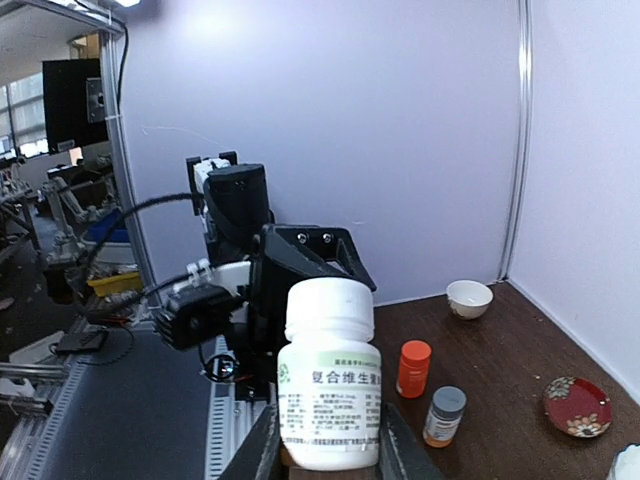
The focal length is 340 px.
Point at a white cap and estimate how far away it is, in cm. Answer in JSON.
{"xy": [327, 302], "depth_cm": 8.7}
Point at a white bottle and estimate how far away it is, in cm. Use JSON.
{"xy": [327, 365], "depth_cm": 7.8}
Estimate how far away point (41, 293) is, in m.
2.051
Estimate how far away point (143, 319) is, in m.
0.806
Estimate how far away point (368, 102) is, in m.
0.717
